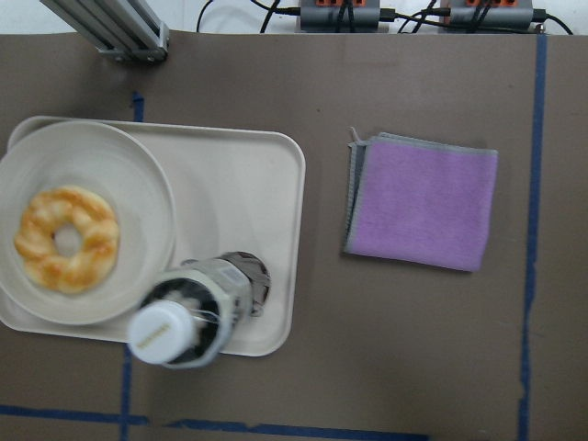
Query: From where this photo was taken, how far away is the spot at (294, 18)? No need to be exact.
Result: 0.52 metres or so.
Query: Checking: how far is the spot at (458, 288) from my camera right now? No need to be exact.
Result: Roughly 0.42 metres from the viewpoint.
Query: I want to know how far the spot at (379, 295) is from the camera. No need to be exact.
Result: Estimated at 0.42 metres.
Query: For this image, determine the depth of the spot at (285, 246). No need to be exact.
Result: Looks like 0.43 metres.
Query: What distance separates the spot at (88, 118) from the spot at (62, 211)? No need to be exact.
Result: My estimate is 0.10 metres.
